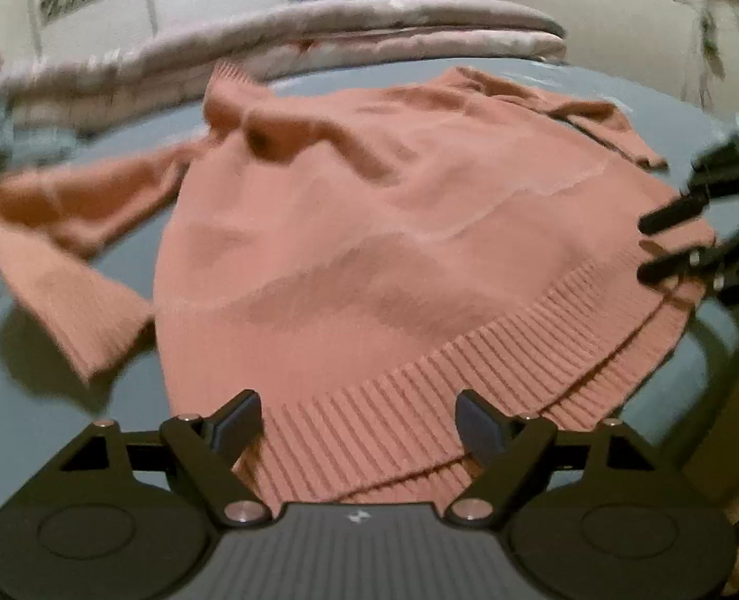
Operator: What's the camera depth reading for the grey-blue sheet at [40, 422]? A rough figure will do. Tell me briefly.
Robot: 0.15 m or so.
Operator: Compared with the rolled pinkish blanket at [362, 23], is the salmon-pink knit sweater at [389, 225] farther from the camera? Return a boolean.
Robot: false
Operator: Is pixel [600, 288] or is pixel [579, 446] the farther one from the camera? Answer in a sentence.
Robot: The farther one is pixel [600, 288].
